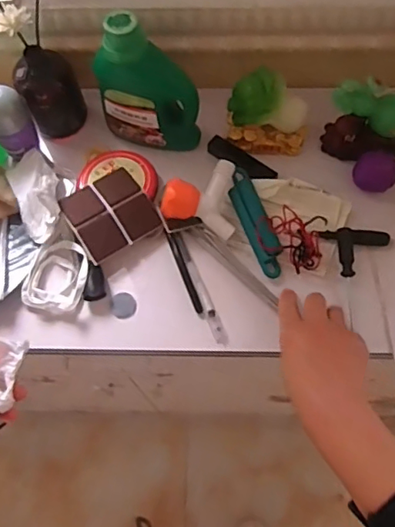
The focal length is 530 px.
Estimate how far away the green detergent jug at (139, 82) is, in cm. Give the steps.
Edges: (127, 12), (163, 149)
Actual span ≈ 14.8 cm
Span in pixels = √((163 - 127)² + (149 - 12)²) = 142 px
Distance from the camera = focal length · actual span / span in pixels = 530 · 14.8 / 142 = 55.2 cm
